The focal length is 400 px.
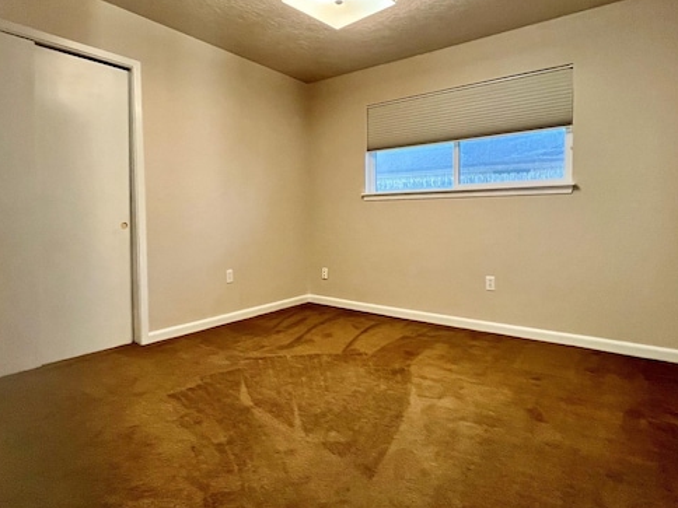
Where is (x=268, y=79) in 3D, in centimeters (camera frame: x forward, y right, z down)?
(387, -70, -174)

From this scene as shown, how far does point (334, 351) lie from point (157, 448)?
4.55 ft

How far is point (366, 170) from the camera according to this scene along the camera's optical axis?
157 inches

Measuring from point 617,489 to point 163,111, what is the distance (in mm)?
3448

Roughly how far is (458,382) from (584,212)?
5.19 feet

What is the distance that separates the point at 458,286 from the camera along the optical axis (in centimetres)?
347

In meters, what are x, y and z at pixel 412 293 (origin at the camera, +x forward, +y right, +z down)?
(3.75, 0.69, 0.36)

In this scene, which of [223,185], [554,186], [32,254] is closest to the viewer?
[32,254]

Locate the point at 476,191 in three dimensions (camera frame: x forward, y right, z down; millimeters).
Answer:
(3314, 1155, -534)

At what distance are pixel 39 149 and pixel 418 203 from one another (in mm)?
2874

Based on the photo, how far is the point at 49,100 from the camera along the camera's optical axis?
251 centimetres

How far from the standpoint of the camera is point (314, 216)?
4.42 metres

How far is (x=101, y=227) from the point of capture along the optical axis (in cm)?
283

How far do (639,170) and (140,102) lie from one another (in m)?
3.54

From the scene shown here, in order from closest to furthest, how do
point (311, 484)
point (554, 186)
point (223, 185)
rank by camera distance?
point (311, 484)
point (554, 186)
point (223, 185)

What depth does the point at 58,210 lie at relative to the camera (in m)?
2.60

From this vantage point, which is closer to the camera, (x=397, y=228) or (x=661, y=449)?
(x=661, y=449)

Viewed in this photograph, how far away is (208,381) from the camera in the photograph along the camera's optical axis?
2.38 m

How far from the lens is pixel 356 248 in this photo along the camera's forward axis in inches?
162

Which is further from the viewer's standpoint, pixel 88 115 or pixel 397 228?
pixel 397 228

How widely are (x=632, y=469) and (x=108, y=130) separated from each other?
137 inches

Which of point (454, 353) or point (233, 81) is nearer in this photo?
point (454, 353)

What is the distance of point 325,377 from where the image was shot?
7.99ft
